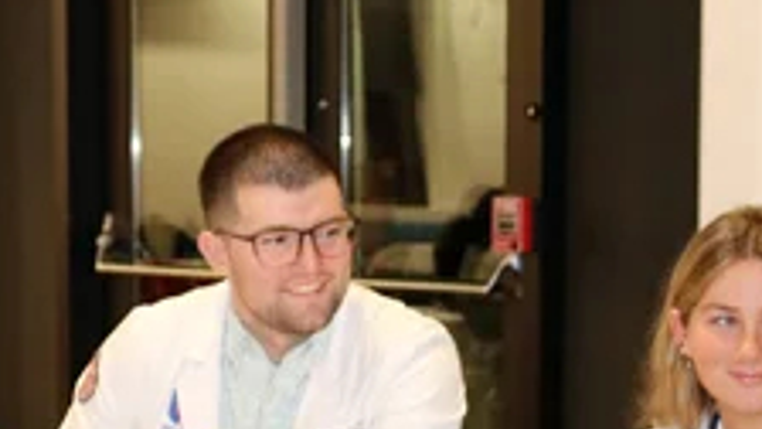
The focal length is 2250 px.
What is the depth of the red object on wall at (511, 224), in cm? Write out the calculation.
Endpoints: (511, 194), (511, 255)
Actual span ≈ 14.2 cm
Apparent span = 255 - 194 = 61 px
Depth = focal length × actual span / apparent span = 2250 × 14.2 / 61 = 523.8 cm
